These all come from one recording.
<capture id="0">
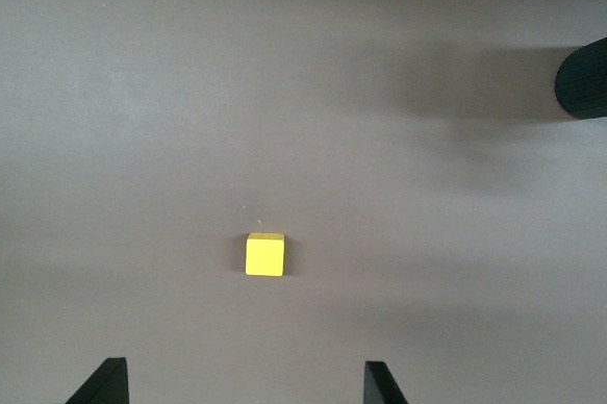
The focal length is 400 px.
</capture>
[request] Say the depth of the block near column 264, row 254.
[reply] roughly 20.9 inches
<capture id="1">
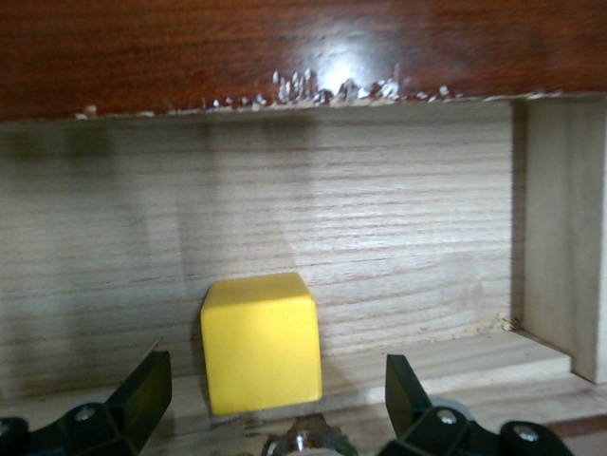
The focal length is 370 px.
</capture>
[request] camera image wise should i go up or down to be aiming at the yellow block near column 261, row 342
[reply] up
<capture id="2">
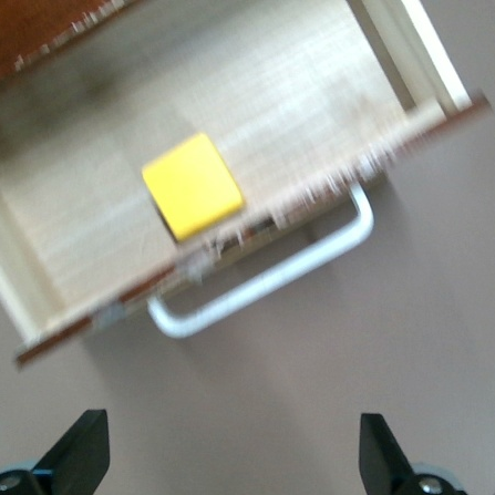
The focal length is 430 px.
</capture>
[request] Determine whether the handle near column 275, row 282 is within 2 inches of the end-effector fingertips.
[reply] no
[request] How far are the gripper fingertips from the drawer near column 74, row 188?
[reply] roughly 9.3 inches
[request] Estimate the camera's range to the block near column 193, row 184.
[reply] roughly 10.8 inches
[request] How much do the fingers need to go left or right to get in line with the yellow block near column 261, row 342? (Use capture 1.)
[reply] 0.3 inches left
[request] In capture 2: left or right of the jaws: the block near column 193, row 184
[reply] left
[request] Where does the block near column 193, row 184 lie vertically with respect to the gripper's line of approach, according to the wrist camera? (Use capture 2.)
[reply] 3.9 inches up
